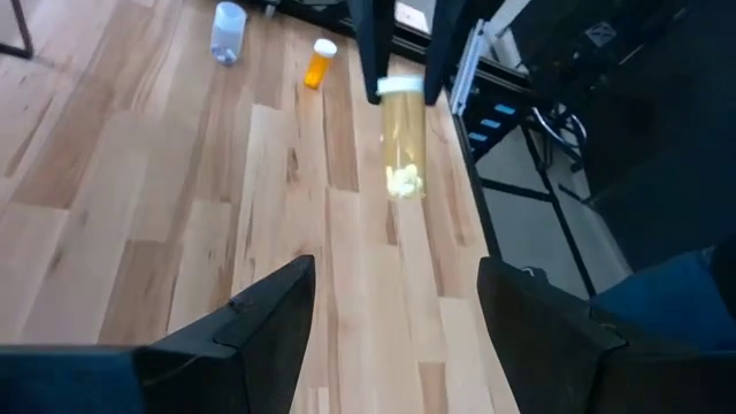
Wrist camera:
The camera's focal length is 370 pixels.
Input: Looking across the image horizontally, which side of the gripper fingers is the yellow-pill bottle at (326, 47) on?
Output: Left.
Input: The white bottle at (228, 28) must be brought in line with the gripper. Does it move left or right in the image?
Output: Right.
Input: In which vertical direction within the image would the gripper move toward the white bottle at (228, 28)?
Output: Up.
